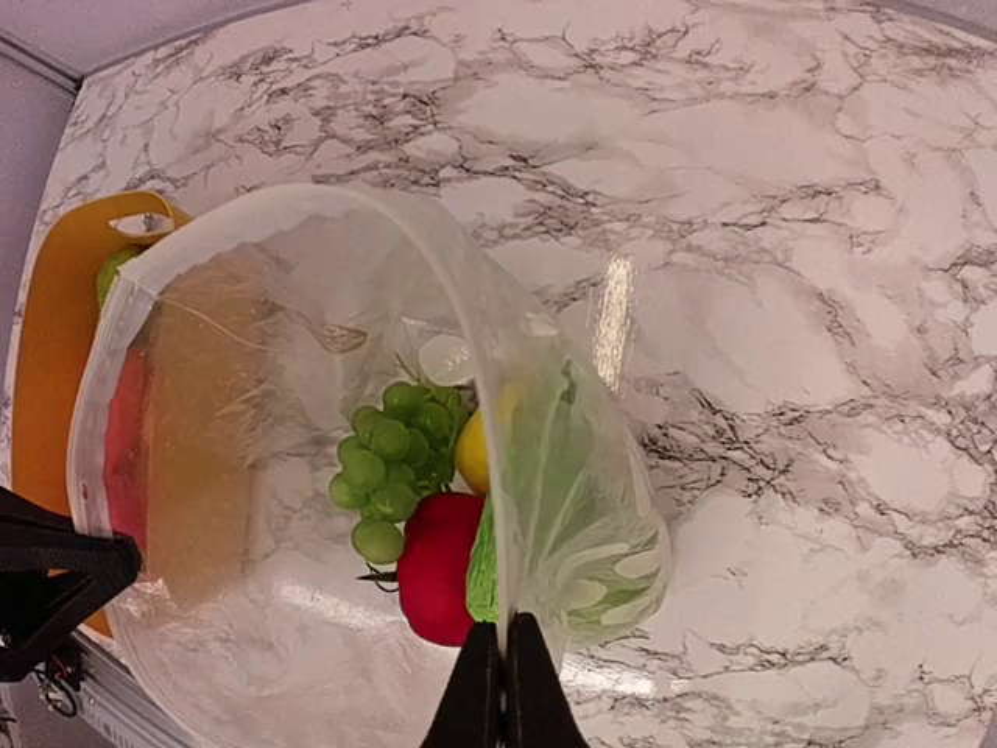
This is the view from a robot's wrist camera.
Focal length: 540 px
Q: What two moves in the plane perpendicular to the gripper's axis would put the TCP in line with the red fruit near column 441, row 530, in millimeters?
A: 20 millimetres to the left, 77 millimetres down
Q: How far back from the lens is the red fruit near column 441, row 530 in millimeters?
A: 230 millimetres
